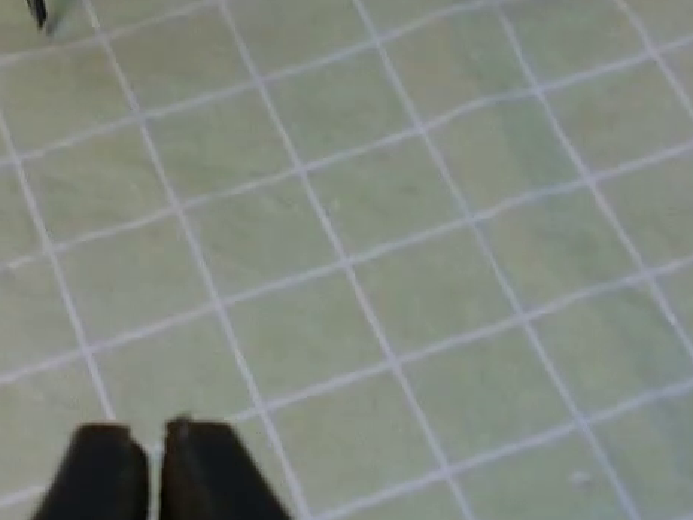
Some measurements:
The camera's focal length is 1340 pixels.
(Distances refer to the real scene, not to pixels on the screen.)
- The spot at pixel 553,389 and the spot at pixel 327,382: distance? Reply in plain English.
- Straight-line distance, the spot at pixel 553,389 to the spot at pixel 327,382: 7.5 cm.
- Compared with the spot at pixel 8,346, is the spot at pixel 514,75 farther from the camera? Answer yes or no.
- Yes
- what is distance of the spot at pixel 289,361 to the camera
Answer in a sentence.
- The picture puts the spot at pixel 289,361 at a depth of 46.3 cm.
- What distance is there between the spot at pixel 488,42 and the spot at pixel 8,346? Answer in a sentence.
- The real-world distance between the spot at pixel 488,42 and the spot at pixel 8,346 is approximately 21.6 cm.
